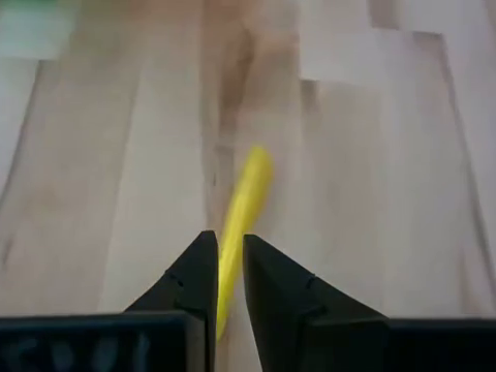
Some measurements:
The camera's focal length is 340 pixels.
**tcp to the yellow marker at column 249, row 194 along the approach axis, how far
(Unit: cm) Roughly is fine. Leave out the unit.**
5

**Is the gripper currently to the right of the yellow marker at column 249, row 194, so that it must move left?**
nope

